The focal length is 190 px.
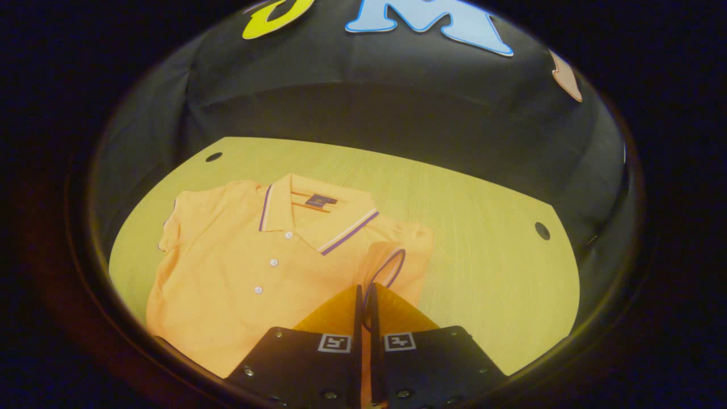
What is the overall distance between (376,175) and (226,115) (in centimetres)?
54.4

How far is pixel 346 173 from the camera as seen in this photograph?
1.022ft

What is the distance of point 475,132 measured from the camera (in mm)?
290

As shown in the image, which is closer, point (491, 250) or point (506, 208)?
point (491, 250)

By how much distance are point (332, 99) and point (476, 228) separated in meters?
0.39

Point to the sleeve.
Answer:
(392,261)

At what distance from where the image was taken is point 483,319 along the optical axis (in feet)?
0.45

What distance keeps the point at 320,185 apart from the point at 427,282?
0.22 meters

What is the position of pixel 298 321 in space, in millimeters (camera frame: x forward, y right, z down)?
(137, -63, 123)

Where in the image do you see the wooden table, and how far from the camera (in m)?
(488, 272), 0.182 m

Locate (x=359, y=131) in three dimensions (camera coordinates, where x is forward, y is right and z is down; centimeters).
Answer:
(36.4, -0.8, -19.3)

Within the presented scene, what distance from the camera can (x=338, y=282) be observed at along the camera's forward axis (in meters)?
0.17

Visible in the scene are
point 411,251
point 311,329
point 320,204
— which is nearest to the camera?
point 311,329

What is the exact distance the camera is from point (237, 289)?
0.485 feet

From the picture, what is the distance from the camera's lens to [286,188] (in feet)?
0.84

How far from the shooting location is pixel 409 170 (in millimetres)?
335

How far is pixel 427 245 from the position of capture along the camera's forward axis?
208 millimetres

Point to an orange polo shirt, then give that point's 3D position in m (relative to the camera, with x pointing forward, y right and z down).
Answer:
(239,267), at (0.167, -0.146, 0.077)

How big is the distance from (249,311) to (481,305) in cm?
25.8

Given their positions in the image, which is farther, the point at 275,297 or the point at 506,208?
the point at 506,208
